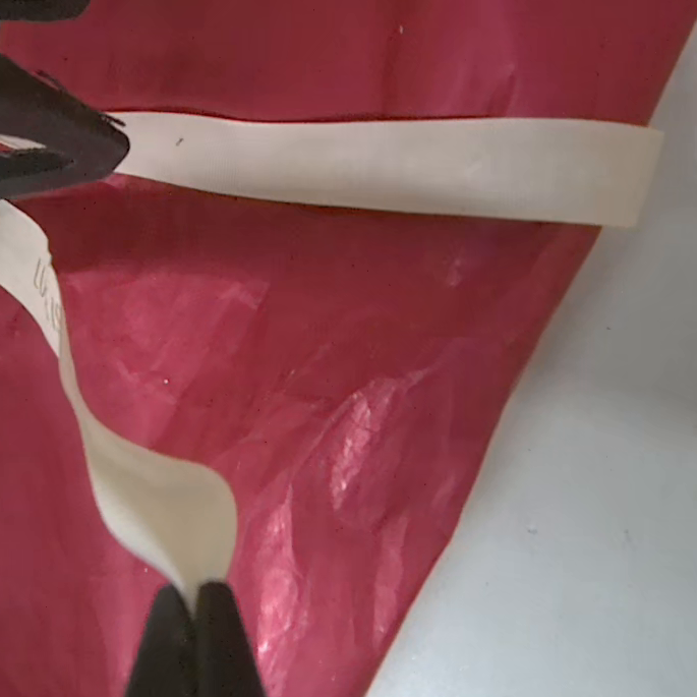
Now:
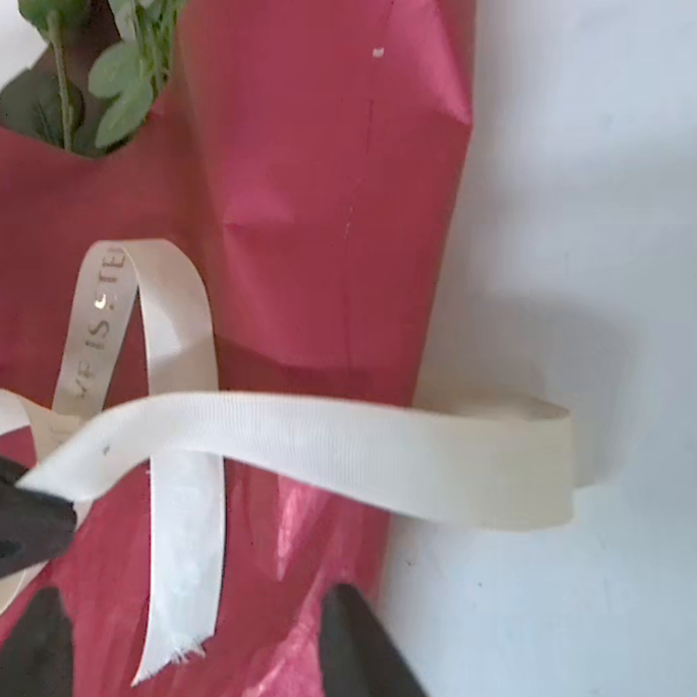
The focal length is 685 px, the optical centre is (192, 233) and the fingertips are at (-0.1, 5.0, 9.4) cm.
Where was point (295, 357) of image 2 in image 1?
[529, 80]
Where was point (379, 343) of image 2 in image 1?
[620, 85]
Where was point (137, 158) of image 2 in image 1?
out of view
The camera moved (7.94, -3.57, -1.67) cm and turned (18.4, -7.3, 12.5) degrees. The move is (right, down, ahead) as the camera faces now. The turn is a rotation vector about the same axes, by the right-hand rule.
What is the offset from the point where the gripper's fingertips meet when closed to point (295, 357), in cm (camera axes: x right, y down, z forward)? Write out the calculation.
Same point in image 1: (529, 80)
Lens distortion: small
With the camera's turn undone = (529, 80) rotated by (-18.4, 7.3, -12.5) degrees = (610, 217)
Disparity in x = 610 - 295 = 315 px
Pixels from centre = 610 - 192 = 418 px
Depth = (focal length · move right - pixels from centre · move ahead) / disparity = (685 · 7.94 - 418 · (-1.67)) / 315 = (5438.9 - (-698.06)) / 315 = 6136.96 / 315 = 19.5 cm
Right of the camera ≈ 2.9 cm
Down from the camera ≈ 3.3 cm
Offset = (right, down, depth) - fingertips = (2.9, 3.3, 19.5) - (-0.1, 5.0, 9.4) = (3.0, -1.7, 10.1) cm
Between the fingers? no
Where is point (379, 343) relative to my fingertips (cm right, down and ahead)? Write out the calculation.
Same point in image 1: (620, 85)
Lens distortion: small
With the camera's turn undone = (620, 85) rotated by (-18.4, 7.3, -12.5) degrees = (710, 200)
Disparity in x = 710 - 379 = 331 px
Pixels from centre = 710 - 192 = 518 px
Depth = (focal length · move right - pixels from centre · move ahead) / disparity = (685 · 7.94 - 518 · (-1.67)) / 331 = (5438.9 - (-865.06)) / 331 = 6303.96 / 331 = 19.0 cm
Right of the camera ≈ 5.2 cm
Down from the camera ≈ 2.9 cm
Offset = (right, down, depth) - fingertips = (5.2, 2.9, 19.0) - (-0.1, 5.0, 9.4) = (5.3, -2.1, 9.6) cm
Between the fingers? no
